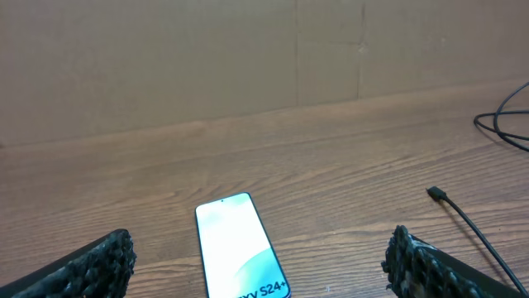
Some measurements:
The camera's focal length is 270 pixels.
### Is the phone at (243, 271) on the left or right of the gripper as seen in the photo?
left

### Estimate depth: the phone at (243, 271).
about 26.4 cm

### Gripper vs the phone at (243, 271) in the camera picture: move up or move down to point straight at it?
down

